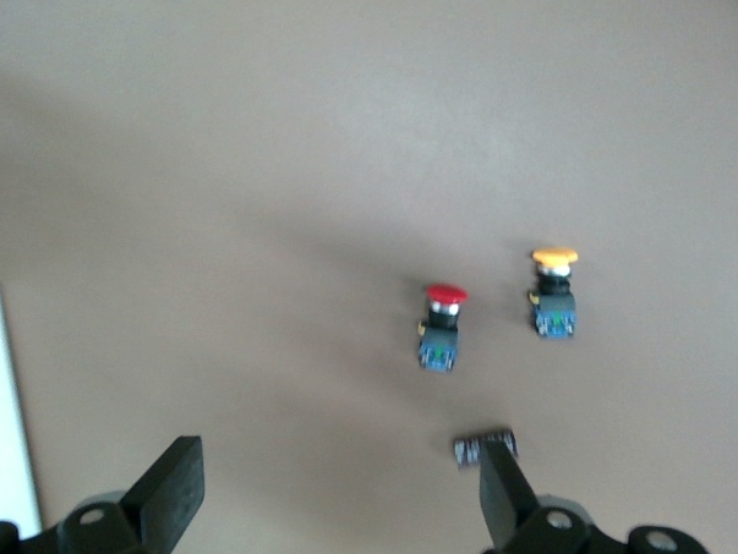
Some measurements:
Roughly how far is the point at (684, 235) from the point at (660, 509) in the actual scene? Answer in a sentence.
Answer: Going straight from the point at (684, 235) to the point at (660, 509) covers 28.5 centimetres.
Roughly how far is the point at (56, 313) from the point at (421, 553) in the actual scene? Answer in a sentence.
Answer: Going straight from the point at (56, 313) to the point at (421, 553) covers 48.2 centimetres.
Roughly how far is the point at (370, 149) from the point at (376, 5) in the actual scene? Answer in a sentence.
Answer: Going straight from the point at (370, 149) to the point at (376, 5) covers 12.7 centimetres.
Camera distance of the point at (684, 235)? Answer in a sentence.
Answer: The estimated depth of the point at (684, 235) from the camera is 43.0 centimetres.
